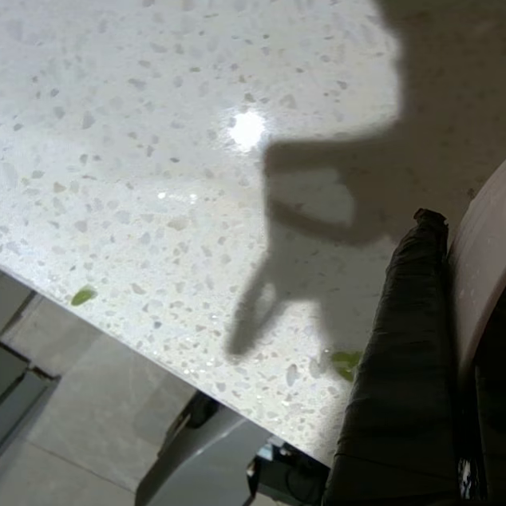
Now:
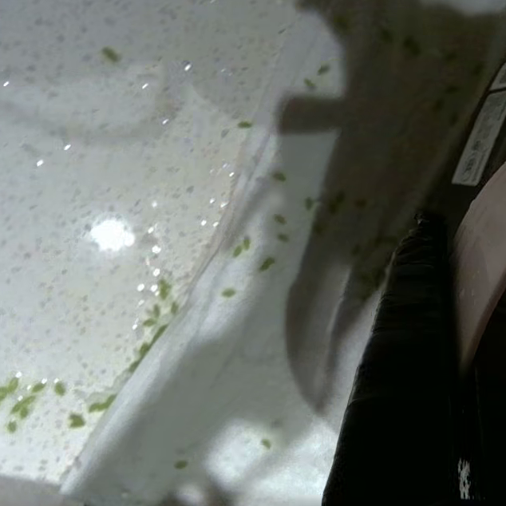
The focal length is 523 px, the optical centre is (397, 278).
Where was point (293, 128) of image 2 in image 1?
out of view
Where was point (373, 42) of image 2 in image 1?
out of view
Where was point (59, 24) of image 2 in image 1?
out of view
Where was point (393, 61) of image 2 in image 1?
out of view
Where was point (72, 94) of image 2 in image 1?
out of view
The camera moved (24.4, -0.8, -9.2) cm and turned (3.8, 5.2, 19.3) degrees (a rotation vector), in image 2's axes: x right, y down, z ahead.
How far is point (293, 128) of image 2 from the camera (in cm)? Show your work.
In image 1: out of view, so can't triangulate
Estimated depth ≈ 32.3 cm
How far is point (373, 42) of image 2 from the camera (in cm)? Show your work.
In image 1: out of view, so can't triangulate
Estimated depth ≈ 32.4 cm
